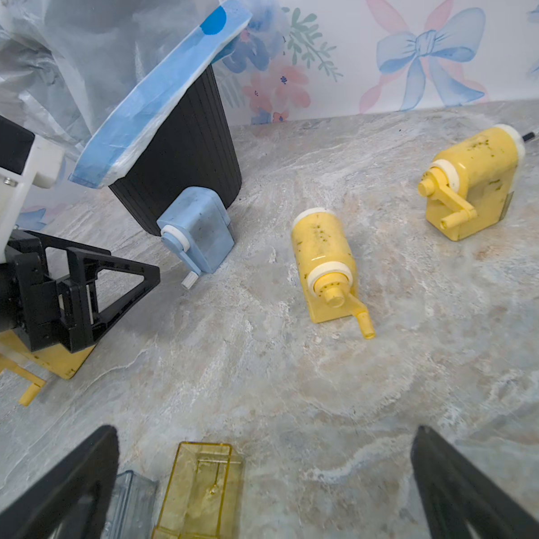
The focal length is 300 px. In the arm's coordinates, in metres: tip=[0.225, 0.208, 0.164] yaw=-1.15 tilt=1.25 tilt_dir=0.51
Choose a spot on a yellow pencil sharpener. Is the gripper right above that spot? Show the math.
Yellow pencil sharpener: pixel (466, 184)
Spot straight below the gripper: (334, 519)
Error right in the picture ~ 0.153 m
Error up in the picture ~ 0.204 m
Picture right, in the arm's axes = (cos(yaw), sin(yaw)) = (cos(-1.15), sin(-1.15)) = (0.408, -0.913)
Picture up, in the arm's axes = (-sin(yaw), cos(yaw)) = (0.913, 0.408)
Move = error right * picture right + error up * picture up = 0.153 * (0.408, -0.913) + 0.204 * (0.913, 0.408) = (0.249, -0.056) m
Target = tip + move = (0.225, 0.208) + (0.249, -0.056) = (0.474, 0.152) m
Length of the move = sqrt(0.249**2 + (-0.056)**2) = 0.255 m
Lined up (within 0.02 m)? 0.255 >= 0.02, so no
